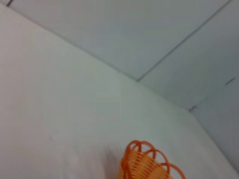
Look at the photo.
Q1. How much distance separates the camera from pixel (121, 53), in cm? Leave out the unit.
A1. 52.8

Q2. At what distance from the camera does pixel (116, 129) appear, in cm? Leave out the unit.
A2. 35.1

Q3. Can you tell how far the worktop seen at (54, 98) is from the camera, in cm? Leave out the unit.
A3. 29.1

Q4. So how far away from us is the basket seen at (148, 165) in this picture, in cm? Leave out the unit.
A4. 29.0

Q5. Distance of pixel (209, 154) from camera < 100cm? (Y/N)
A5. Y

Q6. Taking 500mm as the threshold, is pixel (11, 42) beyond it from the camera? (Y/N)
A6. N

